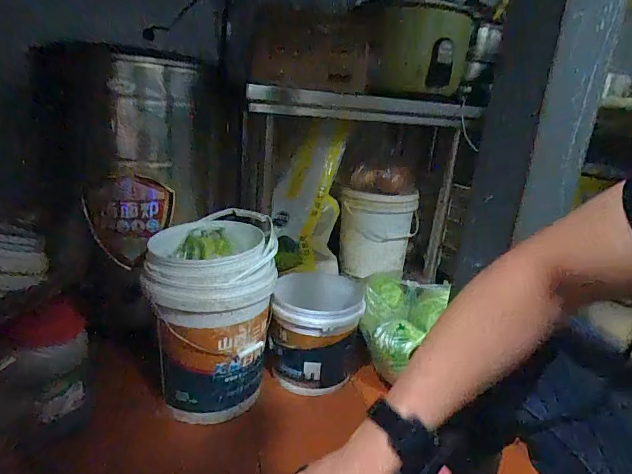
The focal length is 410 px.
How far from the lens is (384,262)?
1.506m

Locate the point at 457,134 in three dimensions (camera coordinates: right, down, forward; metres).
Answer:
(0.492, -0.354, 1.419)

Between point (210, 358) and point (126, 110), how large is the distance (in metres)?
0.627

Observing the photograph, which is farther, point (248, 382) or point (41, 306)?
point (248, 382)

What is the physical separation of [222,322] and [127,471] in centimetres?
38.2

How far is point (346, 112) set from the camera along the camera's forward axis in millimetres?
1207

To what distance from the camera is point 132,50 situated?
0.965 meters

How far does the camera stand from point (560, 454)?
42.4 centimetres

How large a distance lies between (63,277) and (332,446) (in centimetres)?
82.2

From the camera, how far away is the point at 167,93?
1005mm

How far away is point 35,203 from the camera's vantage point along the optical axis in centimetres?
96.8

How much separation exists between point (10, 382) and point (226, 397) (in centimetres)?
45.6

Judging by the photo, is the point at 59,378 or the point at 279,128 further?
the point at 279,128

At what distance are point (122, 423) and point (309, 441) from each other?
461 mm

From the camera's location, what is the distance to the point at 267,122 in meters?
1.163

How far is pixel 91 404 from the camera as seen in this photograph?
2.988 ft

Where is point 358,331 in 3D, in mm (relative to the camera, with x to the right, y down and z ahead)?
(118, 264, 1147)

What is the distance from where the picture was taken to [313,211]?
1.334 m

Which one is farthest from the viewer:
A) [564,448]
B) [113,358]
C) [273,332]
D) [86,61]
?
[273,332]

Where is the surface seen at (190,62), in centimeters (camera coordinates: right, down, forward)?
(-30.1, -41.9, 98.2)

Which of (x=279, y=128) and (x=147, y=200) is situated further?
(x=279, y=128)

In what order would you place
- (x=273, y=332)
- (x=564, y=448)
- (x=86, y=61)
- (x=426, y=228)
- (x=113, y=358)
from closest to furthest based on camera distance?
(x=564, y=448) < (x=86, y=61) < (x=113, y=358) < (x=273, y=332) < (x=426, y=228)

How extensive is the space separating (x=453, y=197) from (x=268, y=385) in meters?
0.960
